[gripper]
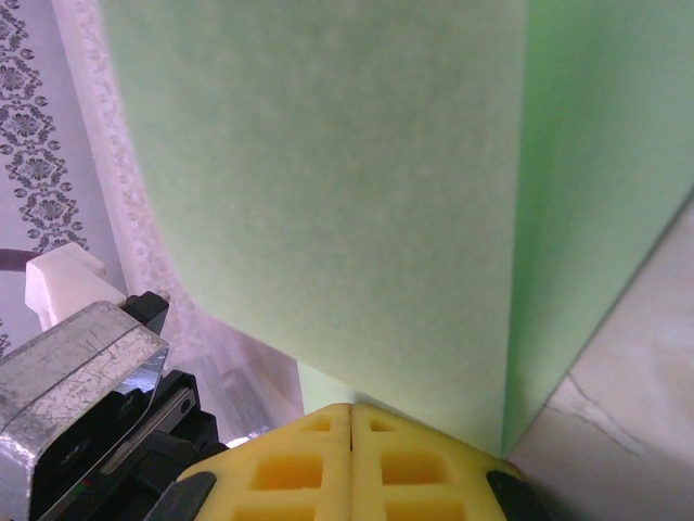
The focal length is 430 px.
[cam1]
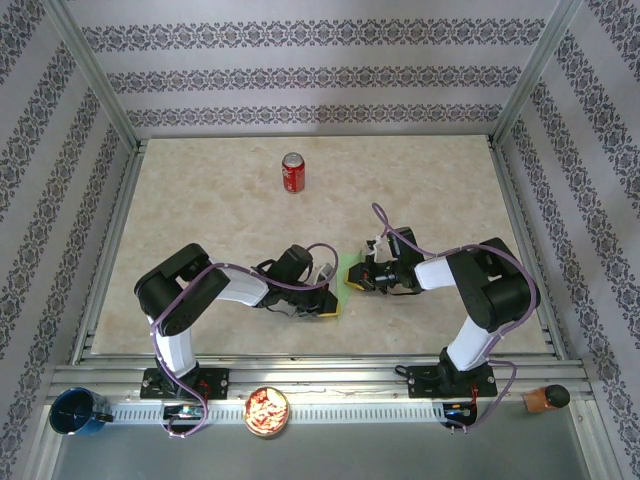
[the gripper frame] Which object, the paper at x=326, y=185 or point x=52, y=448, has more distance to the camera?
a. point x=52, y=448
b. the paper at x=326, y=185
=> a.
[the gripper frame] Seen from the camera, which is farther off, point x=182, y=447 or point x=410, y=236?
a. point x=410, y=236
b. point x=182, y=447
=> b.
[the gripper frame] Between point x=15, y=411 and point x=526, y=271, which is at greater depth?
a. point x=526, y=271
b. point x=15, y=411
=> b.
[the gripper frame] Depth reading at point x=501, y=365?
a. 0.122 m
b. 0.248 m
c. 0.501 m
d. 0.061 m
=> d.
